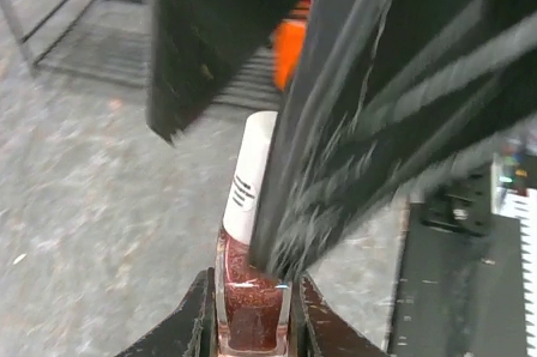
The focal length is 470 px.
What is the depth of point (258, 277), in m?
0.120
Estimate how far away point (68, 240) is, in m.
0.464
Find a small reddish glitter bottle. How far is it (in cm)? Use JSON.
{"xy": [252, 301], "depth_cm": 12.0}
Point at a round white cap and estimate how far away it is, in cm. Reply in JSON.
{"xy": [260, 125], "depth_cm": 10.5}
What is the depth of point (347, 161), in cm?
8.8
